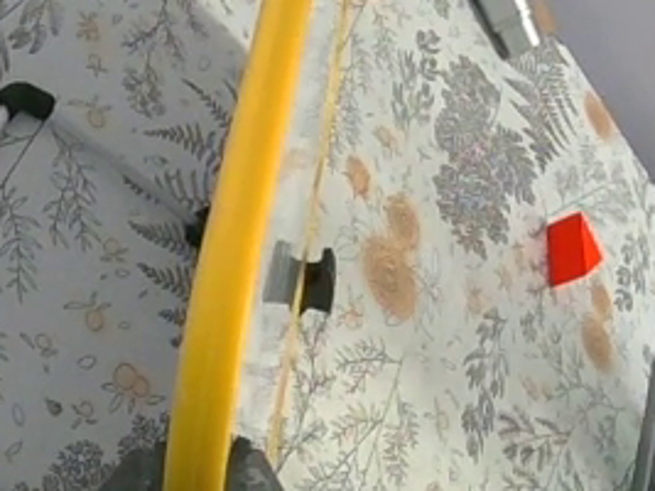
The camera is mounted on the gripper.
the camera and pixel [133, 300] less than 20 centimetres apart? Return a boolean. False
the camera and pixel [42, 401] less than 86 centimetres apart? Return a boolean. True
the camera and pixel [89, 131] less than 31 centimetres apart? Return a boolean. False
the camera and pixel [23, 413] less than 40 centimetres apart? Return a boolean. True
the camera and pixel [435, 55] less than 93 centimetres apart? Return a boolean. True
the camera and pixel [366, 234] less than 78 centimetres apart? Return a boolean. True
